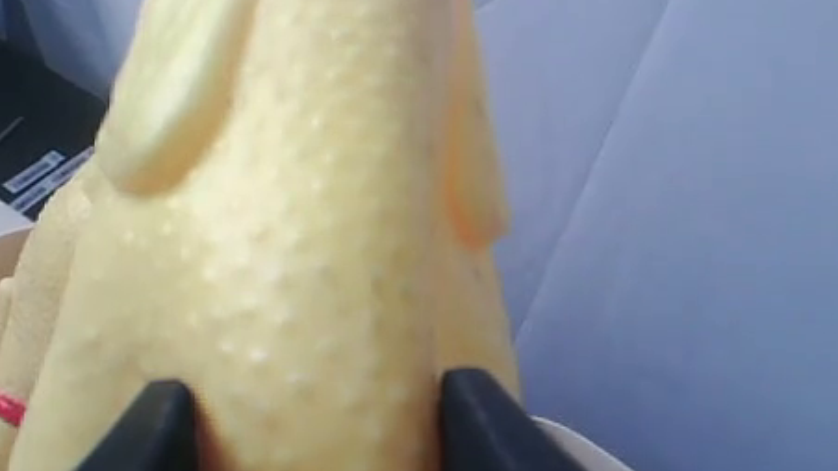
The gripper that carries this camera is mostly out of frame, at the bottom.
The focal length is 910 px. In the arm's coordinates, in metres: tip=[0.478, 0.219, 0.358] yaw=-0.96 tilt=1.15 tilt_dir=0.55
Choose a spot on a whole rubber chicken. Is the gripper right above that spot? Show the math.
Whole rubber chicken: pixel (271, 234)
Where the gripper would land: (321, 454)
Error right in the image ≈ -0.010 m
Error up in the image ≈ 0.015 m
Image right, in the arm's axes = (cos(yaw), sin(yaw)) = (cos(-0.96), sin(-0.96)) = (0.574, -0.819)
Image up, in the arm's axes = (-sin(yaw), cos(yaw)) = (0.819, 0.574)
Move = error right * image right + error up * image up = -0.010 * (0.574, -0.819) + 0.015 * (0.819, 0.574) = (0.007, 0.017) m
Target = tip + move = (0.478, 0.219) + (0.007, 0.017) = (0.485, 0.236) m
Length of the move = sqrt(0.007^2 + 0.017^2) = 0.018 m
Lined up (within 0.02 m)? 0.018 < 0.02, so yes
